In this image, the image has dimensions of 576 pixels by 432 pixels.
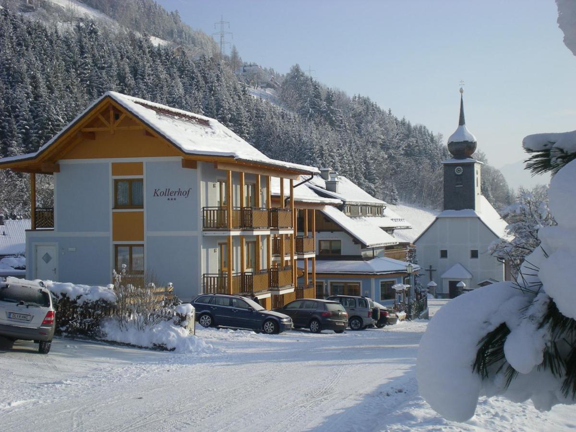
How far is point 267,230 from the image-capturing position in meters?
29.8

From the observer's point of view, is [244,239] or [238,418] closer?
[238,418]

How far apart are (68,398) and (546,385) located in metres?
10.0

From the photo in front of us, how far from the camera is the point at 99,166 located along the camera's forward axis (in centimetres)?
2834

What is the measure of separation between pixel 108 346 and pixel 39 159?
42.3 feet

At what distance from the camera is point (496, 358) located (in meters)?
3.20

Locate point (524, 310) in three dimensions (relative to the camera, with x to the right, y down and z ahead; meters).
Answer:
(1.13, 0.45, 3.12)

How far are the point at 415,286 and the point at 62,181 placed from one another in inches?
1296

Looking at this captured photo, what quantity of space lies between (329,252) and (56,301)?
1159 inches

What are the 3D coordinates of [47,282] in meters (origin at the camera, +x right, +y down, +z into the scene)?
(-7.20, 1.97, 19.53)

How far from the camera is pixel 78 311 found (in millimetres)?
18656

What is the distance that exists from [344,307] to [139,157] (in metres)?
11.6

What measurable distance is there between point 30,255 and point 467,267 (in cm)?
4793

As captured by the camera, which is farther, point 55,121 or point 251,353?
point 55,121

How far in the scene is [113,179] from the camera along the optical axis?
28281 millimetres

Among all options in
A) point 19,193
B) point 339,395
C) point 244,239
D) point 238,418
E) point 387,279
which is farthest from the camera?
point 19,193

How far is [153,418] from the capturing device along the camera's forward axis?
10.0 metres

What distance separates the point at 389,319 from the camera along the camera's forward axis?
3291 centimetres

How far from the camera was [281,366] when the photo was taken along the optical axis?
1562cm

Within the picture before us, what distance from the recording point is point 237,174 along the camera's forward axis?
1203 inches

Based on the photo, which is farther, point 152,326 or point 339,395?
point 152,326

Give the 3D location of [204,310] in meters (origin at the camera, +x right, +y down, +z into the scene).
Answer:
(-3.06, 3.47, 24.03)

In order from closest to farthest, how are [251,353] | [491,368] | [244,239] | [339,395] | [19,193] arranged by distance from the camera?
[491,368]
[339,395]
[251,353]
[244,239]
[19,193]
